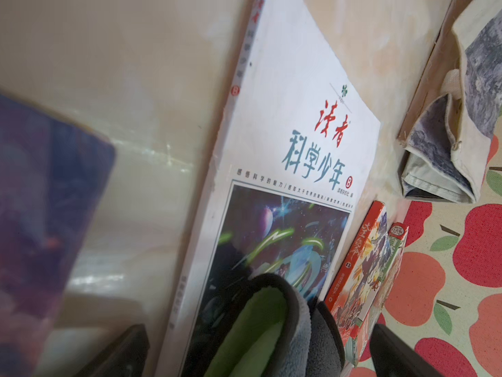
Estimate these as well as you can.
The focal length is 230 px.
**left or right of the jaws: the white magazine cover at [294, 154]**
Right.

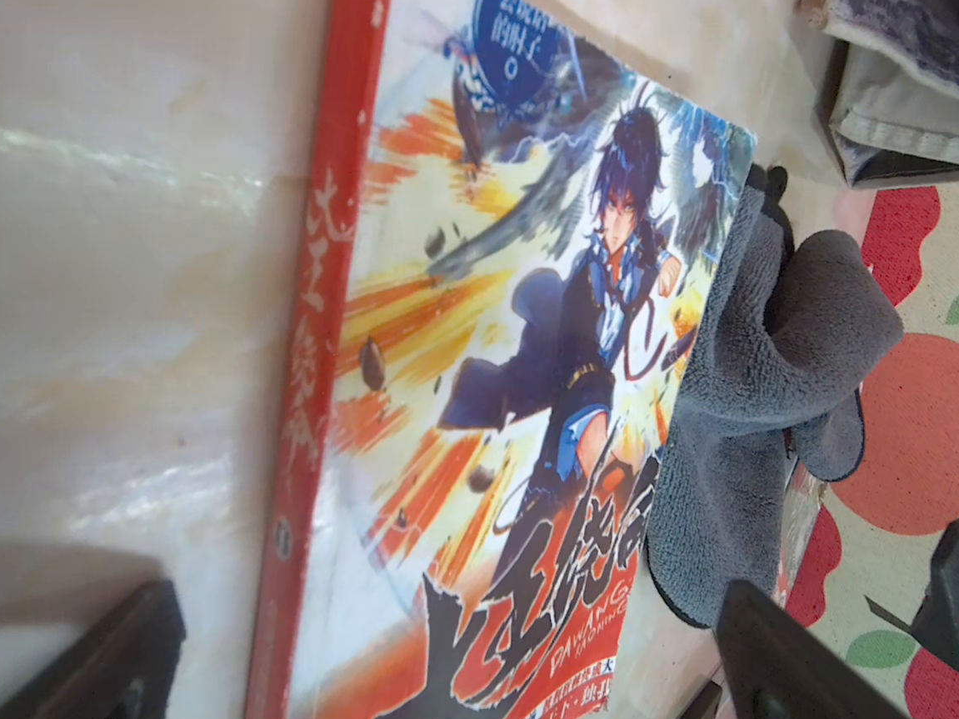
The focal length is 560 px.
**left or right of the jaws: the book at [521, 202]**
Right.

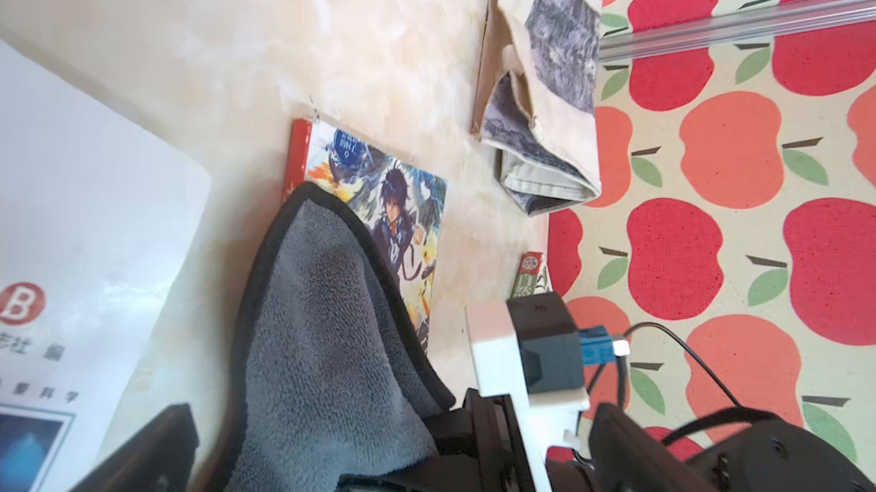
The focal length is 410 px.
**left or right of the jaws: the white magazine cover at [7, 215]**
Left.

